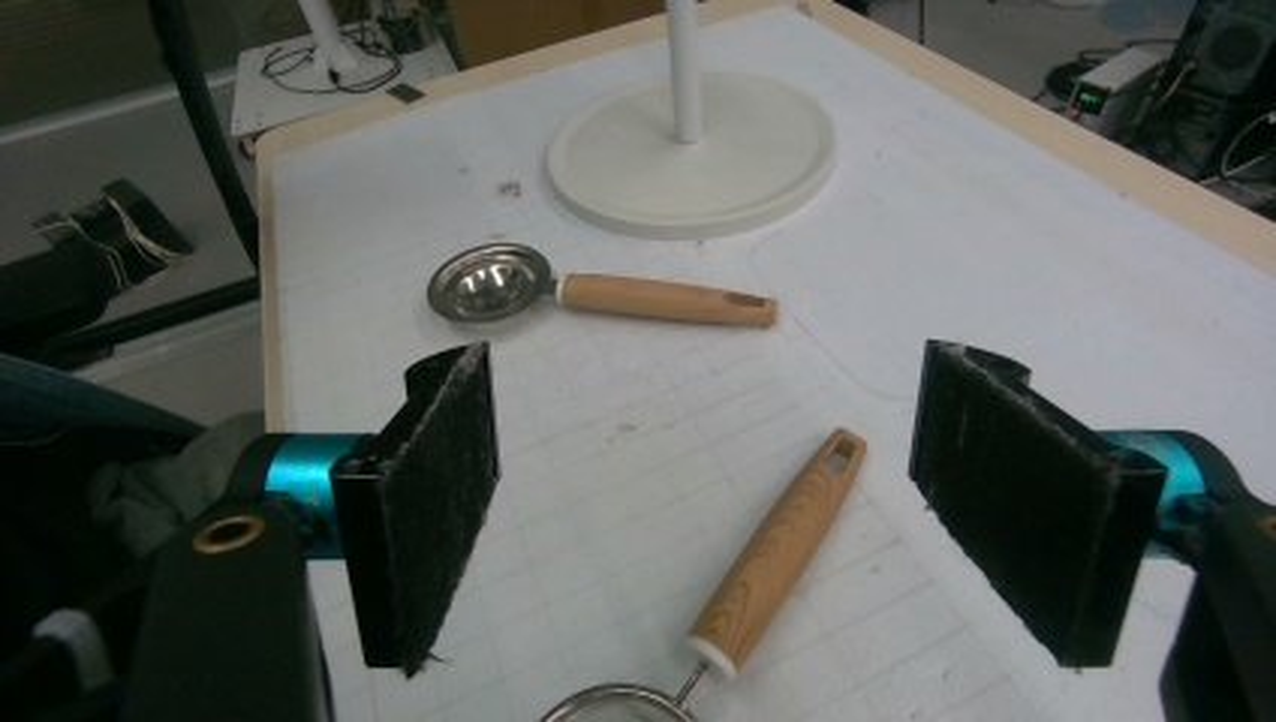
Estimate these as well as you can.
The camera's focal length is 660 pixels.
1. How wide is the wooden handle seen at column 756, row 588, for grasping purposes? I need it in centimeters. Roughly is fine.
I'd say 2 centimeters.
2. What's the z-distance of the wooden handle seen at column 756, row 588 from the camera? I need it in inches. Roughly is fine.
I'd say 9 inches.
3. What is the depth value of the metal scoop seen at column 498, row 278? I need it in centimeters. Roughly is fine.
Maybe 40 centimeters.
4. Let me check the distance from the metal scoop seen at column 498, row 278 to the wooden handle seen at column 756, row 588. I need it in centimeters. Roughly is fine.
Around 24 centimeters, point to point.
